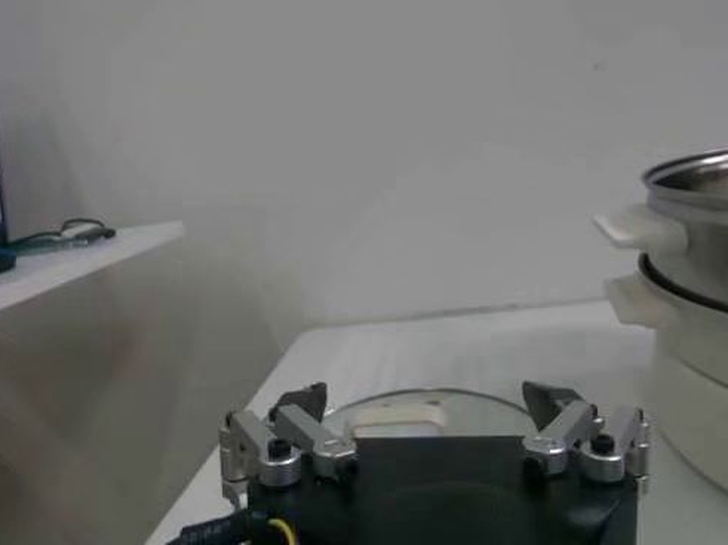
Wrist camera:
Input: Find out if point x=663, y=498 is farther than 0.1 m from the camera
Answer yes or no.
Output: yes
